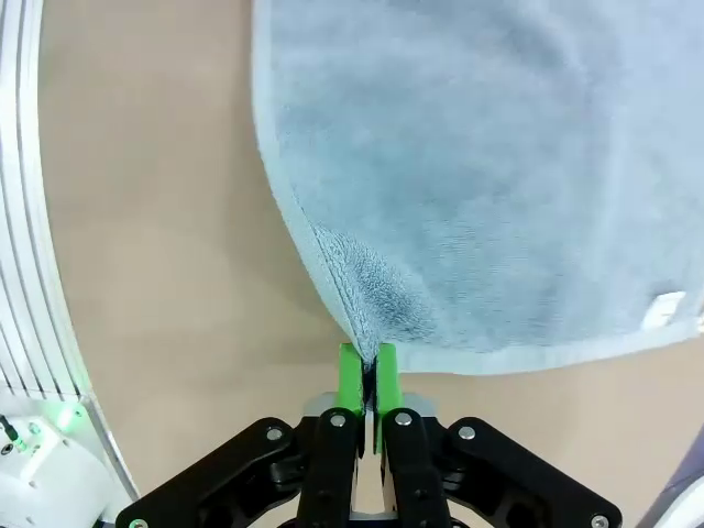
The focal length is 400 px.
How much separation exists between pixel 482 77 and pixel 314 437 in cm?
16.1

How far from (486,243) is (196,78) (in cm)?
15.8

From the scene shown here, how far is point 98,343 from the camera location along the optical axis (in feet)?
0.63

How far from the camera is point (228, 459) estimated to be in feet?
0.29

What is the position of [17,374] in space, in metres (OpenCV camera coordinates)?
(-0.402, 0.122, 0.340)

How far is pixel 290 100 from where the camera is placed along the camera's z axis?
0.16 m

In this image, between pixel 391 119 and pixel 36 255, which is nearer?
pixel 391 119

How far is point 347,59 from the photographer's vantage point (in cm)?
15.3

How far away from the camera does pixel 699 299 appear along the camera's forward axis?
230 millimetres

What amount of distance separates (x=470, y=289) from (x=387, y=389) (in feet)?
0.32

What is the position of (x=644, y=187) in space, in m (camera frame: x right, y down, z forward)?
(0.175, -0.051, 0.192)

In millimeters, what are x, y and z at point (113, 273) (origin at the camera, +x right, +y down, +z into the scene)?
(-124, 1, 180)

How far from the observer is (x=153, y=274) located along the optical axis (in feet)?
0.60

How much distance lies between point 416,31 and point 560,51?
7.6cm

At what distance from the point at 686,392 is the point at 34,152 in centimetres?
66.0

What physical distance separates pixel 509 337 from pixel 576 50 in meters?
0.16

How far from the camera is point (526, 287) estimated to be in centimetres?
20.3

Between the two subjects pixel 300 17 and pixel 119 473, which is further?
pixel 119 473

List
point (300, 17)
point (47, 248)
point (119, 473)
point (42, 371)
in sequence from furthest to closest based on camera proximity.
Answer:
point (119, 473), point (42, 371), point (47, 248), point (300, 17)

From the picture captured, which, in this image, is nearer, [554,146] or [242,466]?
[242,466]

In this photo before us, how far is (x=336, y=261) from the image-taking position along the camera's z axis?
6.48 inches

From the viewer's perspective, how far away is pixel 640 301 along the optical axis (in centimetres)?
22.1

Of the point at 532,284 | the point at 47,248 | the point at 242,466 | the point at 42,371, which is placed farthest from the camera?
the point at 42,371
